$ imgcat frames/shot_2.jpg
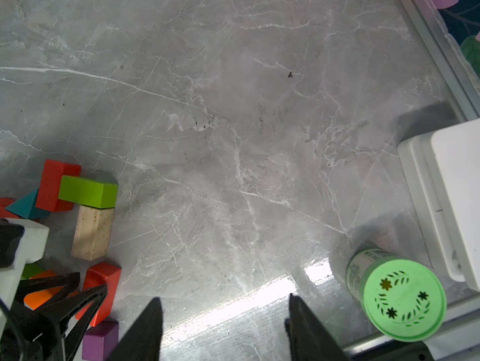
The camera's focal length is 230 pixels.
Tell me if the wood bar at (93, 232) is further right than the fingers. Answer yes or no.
No.
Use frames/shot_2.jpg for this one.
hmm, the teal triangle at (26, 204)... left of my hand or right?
Left, no doubt.
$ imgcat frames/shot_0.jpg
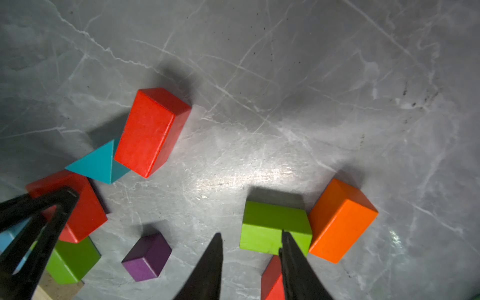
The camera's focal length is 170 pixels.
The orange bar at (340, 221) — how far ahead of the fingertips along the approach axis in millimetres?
Something like 35 millimetres.
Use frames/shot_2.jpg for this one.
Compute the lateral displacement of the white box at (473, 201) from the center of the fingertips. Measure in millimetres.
Best guess: 232 millimetres to the right.
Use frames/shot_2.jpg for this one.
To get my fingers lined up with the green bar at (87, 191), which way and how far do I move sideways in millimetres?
Maybe 163 millimetres to the left.
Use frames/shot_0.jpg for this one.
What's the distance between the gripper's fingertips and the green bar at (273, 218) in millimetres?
That's about 65 millimetres.
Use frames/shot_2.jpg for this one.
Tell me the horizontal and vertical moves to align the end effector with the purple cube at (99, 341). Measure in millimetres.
Move the gripper 142 millimetres to the left and 196 millimetres down.
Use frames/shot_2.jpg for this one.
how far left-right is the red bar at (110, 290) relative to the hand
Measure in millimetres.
137 millimetres to the left, approximately.
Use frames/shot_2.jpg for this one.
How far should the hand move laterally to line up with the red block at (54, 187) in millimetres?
210 millimetres to the left.
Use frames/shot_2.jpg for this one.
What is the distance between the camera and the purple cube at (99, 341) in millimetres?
Somewhere near 275 millimetres.
